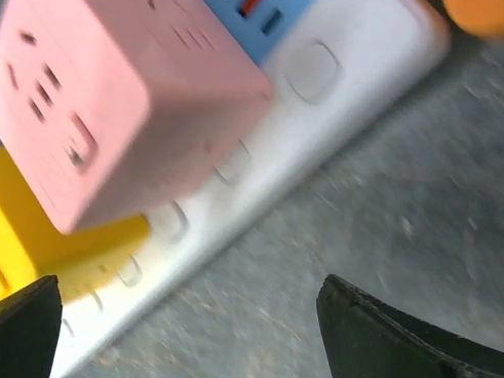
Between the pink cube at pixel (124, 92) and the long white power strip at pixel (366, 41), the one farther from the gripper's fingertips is the long white power strip.
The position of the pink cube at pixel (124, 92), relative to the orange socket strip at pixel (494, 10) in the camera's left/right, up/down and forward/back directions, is 9 centimetres left, 2 centimetres down and 0 centimetres forward.
